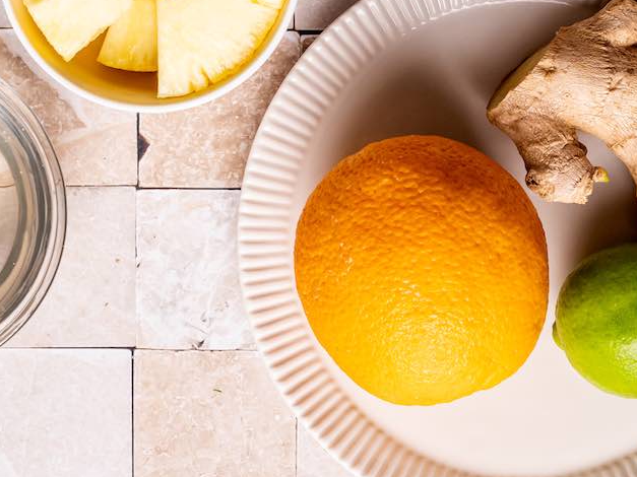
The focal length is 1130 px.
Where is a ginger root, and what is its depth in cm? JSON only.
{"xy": [625, 119], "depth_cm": 38.3}
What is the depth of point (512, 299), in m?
0.34
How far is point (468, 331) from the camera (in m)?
0.34
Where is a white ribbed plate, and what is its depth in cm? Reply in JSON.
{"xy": [546, 400], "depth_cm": 41.4}
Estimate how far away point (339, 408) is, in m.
0.41
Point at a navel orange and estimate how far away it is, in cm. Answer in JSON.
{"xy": [421, 270], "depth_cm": 33.9}
